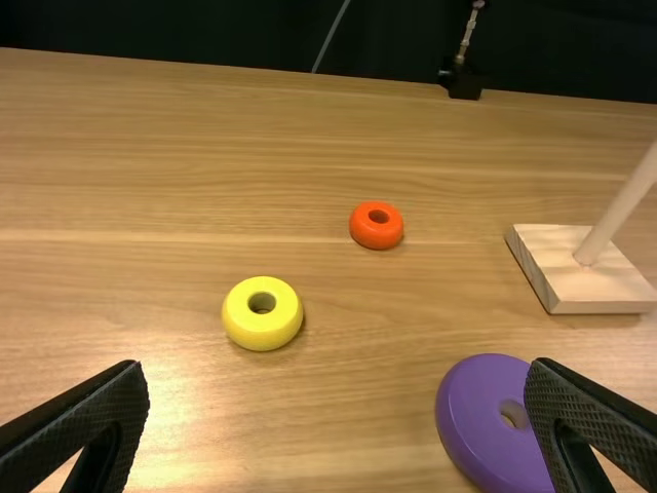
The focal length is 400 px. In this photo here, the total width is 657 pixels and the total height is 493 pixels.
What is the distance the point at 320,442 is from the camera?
20.2cm

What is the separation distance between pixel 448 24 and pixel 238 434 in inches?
25.17

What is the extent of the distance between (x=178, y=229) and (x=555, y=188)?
14.76 inches

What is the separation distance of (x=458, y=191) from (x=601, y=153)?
24.7cm

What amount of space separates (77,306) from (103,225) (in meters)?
0.077

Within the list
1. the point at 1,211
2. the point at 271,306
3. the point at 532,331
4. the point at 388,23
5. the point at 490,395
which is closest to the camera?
the point at 490,395

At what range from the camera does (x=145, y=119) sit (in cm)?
41.8

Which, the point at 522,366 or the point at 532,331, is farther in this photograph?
the point at 532,331

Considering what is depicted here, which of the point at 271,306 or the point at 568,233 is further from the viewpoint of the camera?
the point at 568,233

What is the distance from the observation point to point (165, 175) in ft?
1.154

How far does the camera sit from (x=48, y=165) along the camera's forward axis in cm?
34.0

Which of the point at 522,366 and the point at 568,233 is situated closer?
the point at 522,366

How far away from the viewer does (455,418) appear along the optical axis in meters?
0.201

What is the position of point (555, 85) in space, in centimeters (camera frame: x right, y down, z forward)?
(40.6, -28.8, 72.1)

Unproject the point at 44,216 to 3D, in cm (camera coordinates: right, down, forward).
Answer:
(-21.3, -2.1, 29.5)

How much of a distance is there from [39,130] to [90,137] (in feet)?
0.155

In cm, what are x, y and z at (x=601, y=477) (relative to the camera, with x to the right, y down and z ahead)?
(4.2, 3.6, 6.2)

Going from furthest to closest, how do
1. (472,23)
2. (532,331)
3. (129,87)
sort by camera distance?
1. (472,23)
2. (129,87)
3. (532,331)

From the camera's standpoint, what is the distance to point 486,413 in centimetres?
20.4

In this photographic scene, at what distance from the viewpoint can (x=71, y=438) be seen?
61 millimetres

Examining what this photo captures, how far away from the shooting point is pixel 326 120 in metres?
0.467

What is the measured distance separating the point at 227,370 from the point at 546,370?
0.609ft

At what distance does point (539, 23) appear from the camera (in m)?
0.653
